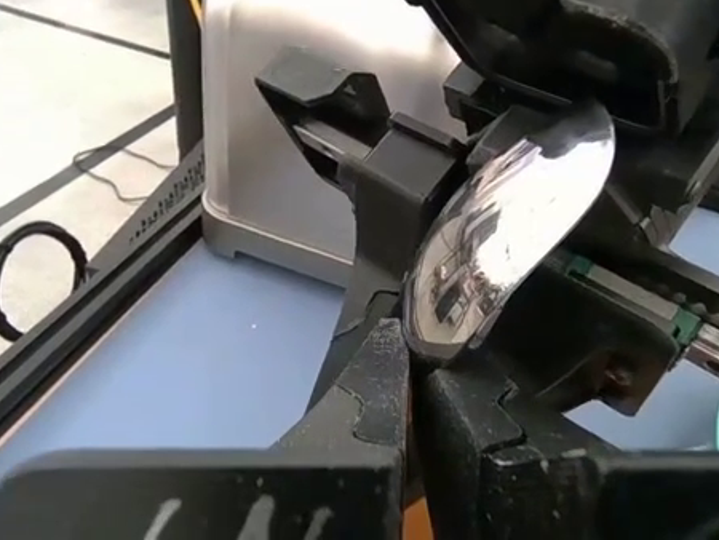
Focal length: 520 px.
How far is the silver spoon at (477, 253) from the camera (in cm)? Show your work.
Physical size ≈ 5.4 cm
Opposite edges: (409, 334), (600, 109)
Size in pixels = √((600 - 409)² + (334 - 109)²) = 295 px
Distance from the camera = focal length × physical size / size in pixels = 520 × 5.4 / 295 = 9.5 cm
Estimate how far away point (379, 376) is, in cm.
7.8
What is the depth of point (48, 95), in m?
2.178
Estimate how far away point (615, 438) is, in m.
0.278
